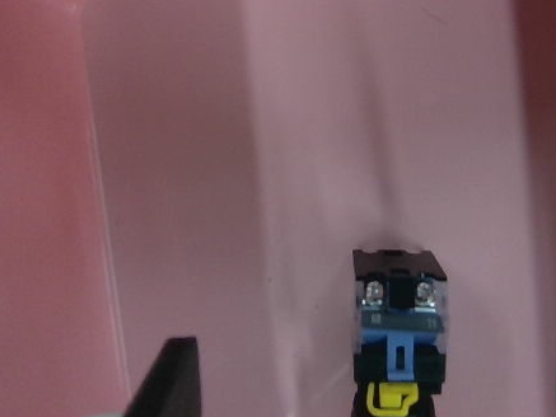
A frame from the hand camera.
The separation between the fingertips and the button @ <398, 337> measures 2.7 cm.
